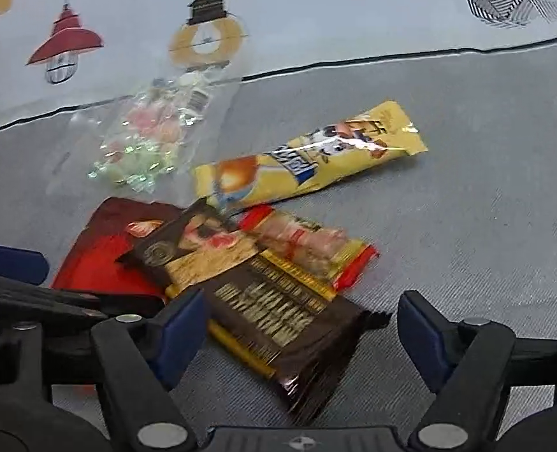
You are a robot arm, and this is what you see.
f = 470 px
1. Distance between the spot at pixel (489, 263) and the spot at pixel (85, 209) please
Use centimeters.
22.2 centimeters
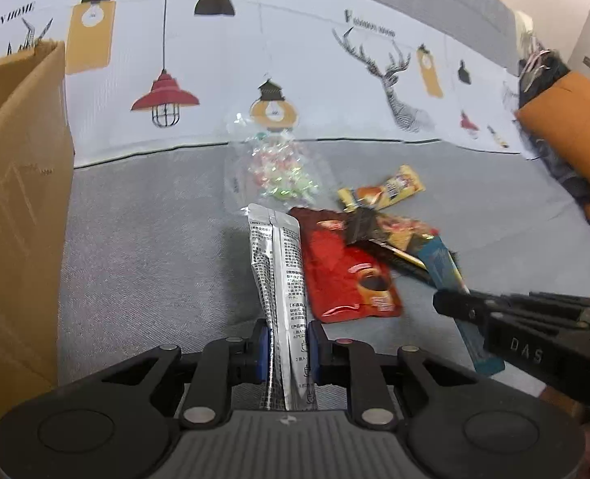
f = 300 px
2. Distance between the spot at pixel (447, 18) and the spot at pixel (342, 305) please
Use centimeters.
76.1 centimeters
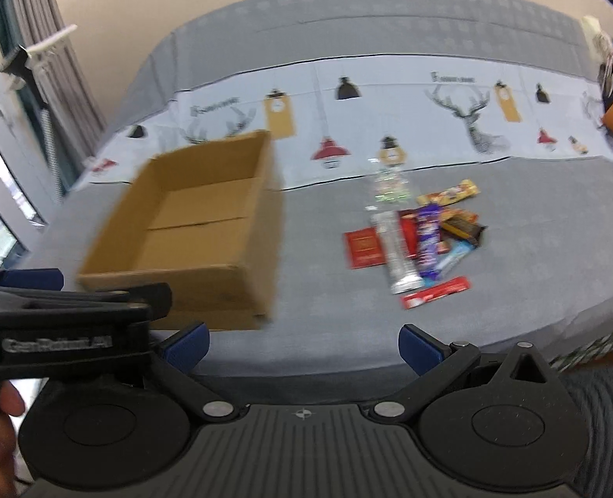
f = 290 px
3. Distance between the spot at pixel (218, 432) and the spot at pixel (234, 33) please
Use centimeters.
84.6 centimeters
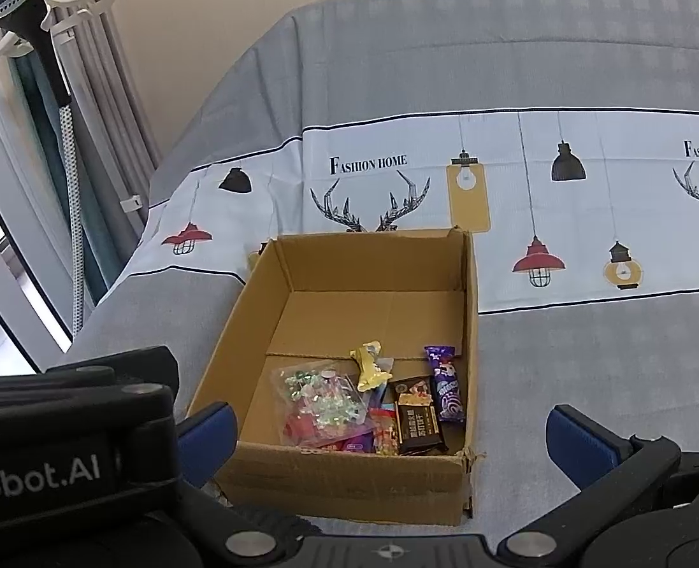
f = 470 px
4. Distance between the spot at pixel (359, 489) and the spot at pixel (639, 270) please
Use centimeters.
53.2 centimeters
